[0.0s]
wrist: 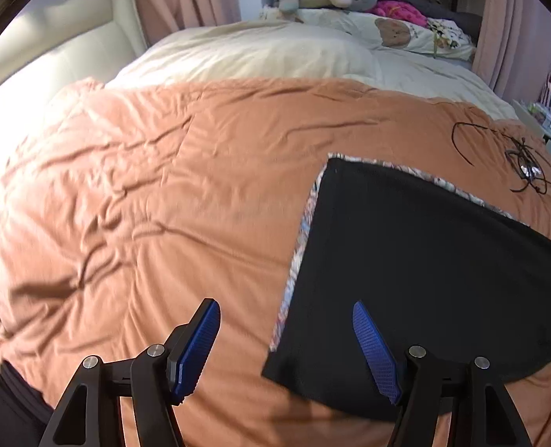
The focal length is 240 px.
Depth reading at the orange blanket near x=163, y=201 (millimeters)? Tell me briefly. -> Maybe 319 millimetres.
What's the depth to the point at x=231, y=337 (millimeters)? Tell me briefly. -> Around 226 millimetres.
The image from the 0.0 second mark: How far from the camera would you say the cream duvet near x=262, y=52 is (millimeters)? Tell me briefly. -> Close to 525 millimetres.
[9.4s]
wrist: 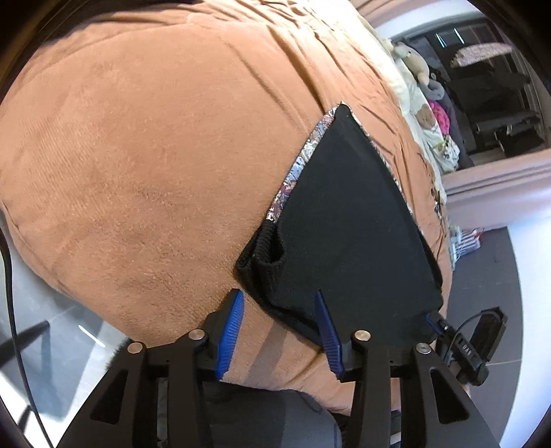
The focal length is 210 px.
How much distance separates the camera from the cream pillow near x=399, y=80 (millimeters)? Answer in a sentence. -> It's roughly 639 millimetres from the lens.
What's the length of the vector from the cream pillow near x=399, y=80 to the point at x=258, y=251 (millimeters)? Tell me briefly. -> ~1048 millimetres
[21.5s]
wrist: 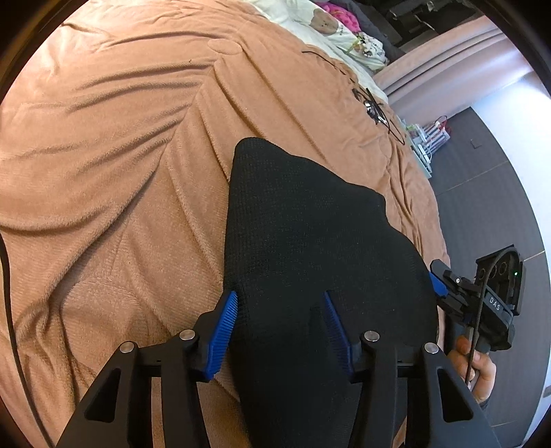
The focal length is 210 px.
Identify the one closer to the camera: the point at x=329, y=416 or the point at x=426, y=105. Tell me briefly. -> the point at x=329, y=416
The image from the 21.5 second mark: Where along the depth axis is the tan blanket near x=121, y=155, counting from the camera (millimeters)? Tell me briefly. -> 103 millimetres from the camera.
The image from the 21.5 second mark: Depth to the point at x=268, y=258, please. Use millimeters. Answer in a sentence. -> The camera is 133 millimetres from the point at x=268, y=258.
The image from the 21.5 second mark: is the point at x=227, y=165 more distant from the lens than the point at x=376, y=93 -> No
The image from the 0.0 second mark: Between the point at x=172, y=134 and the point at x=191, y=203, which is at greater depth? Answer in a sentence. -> I'd go with the point at x=172, y=134.
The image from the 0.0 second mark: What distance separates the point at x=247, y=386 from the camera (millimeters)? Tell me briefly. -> About 195 millimetres.
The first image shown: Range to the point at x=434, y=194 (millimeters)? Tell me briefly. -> Around 265 millimetres.
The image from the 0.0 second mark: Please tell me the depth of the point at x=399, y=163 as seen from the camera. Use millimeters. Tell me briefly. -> Somewhere near 339 millimetres.
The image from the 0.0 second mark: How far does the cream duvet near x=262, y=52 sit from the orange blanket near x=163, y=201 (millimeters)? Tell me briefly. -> 484 millimetres
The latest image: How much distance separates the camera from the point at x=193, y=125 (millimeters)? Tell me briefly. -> Roughly 146 millimetres from the viewpoint.
